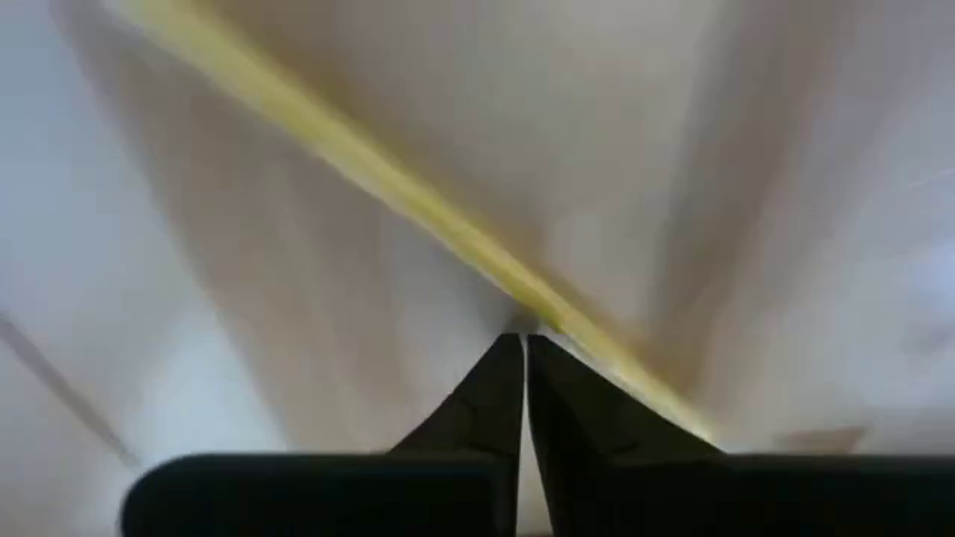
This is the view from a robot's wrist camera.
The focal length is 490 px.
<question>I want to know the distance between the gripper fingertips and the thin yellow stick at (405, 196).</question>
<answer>Approximately 2in</answer>
